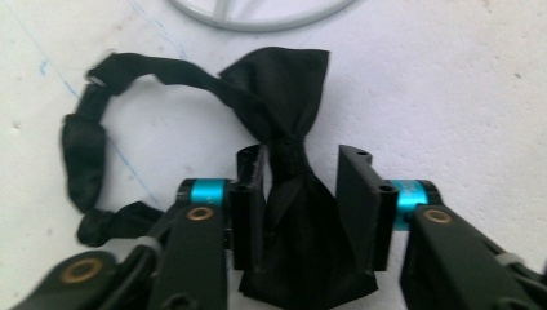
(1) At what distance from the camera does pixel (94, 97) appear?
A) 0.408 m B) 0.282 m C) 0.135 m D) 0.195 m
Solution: C) 0.135 m
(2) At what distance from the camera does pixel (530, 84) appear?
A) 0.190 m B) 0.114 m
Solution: B) 0.114 m
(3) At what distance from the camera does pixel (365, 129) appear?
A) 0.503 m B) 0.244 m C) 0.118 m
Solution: C) 0.118 m
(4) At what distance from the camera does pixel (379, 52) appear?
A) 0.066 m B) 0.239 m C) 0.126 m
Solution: C) 0.126 m
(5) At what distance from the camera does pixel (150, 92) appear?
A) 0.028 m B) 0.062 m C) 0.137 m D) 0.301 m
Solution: C) 0.137 m
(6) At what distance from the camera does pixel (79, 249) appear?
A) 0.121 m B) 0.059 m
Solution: A) 0.121 m
